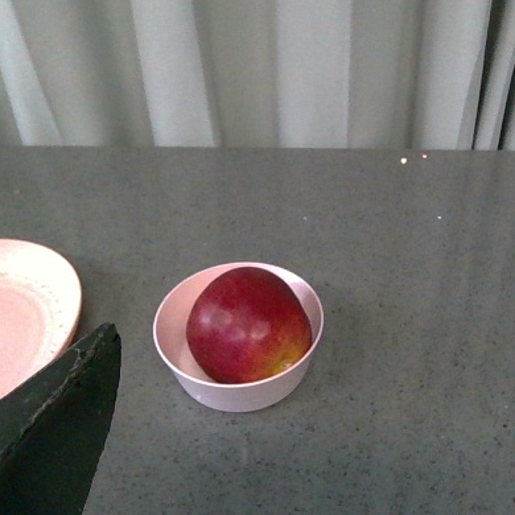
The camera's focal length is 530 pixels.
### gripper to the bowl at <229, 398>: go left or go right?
left

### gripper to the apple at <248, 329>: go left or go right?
left

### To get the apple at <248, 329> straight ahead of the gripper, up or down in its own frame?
down

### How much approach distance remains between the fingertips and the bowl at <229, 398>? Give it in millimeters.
168 millimeters

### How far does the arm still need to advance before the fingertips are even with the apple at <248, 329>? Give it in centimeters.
18.5 centimeters

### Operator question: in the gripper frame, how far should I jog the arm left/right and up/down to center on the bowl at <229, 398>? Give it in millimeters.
left 52 millimeters, down 208 millimeters

